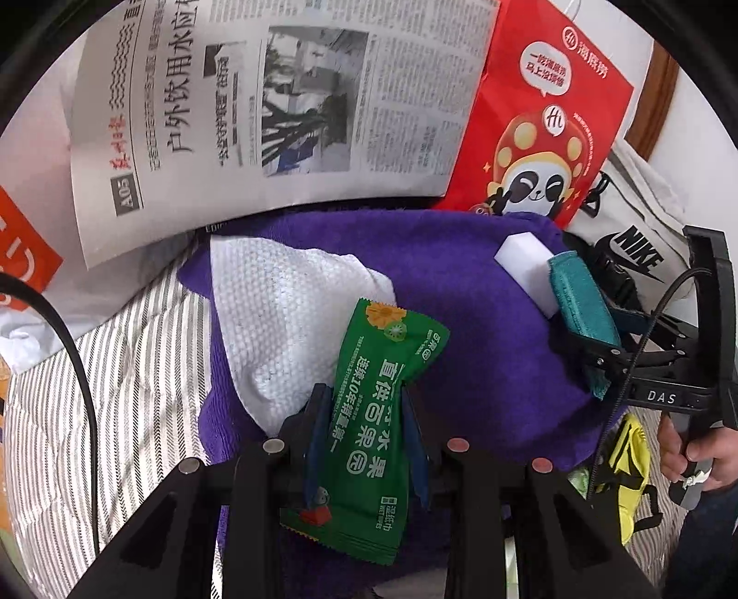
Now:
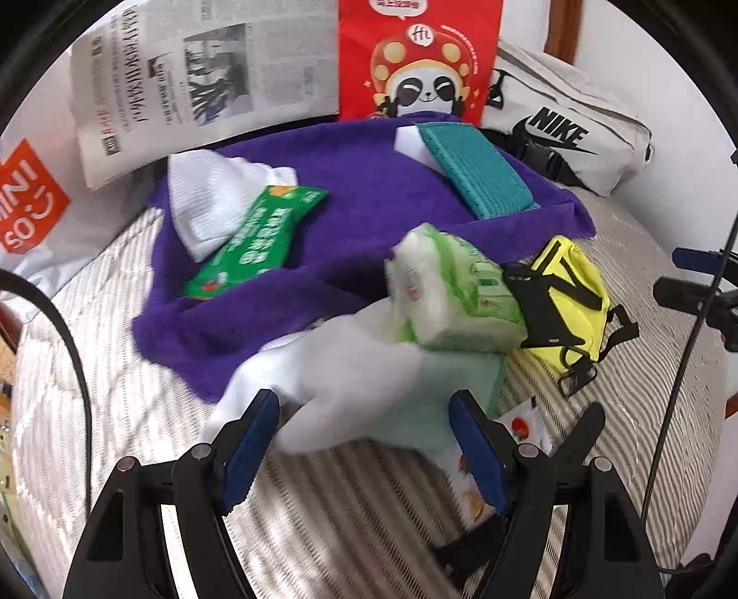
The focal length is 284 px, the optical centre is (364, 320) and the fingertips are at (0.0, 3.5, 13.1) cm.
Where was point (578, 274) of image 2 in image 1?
[634, 458]
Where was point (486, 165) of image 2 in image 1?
[603, 326]
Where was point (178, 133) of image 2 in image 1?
[235, 183]
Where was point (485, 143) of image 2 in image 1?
[595, 289]
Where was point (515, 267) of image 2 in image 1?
[600, 473]
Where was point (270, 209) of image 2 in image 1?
[374, 360]
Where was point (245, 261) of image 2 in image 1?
[354, 469]
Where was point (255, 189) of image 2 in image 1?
[346, 304]
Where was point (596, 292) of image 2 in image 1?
[641, 472]
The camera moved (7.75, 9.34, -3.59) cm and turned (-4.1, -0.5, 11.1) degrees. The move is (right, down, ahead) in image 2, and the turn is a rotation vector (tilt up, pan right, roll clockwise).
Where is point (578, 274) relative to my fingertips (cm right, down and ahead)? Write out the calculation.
In image 1: (634, 458)
Lens distortion: too large to triangulate
Depth by eye ≈ 16.9 cm
Right of the camera ≈ 16.3 cm
Down from the camera ≈ -3.5 cm
From the fingertips = (right, down, depth) − fingertips = (16.3, -3.5, 16.9) − (0.0, 3.5, 13.1) = (16.3, -7.0, 3.8) cm
Between the fingers? no
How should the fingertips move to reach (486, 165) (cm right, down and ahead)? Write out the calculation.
In image 1: (603, 326)
Lens distortion: too large to triangulate
Depth by eye ≈ 20.9 cm
Right of the camera ≈ 10.9 cm
Down from the camera ≈ -13.8 cm
From the fingertips = (right, down, depth) − fingertips = (10.9, -13.8, 20.9) − (0.0, 3.5, 13.1) = (10.9, -17.3, 7.8) cm
Between the fingers? no
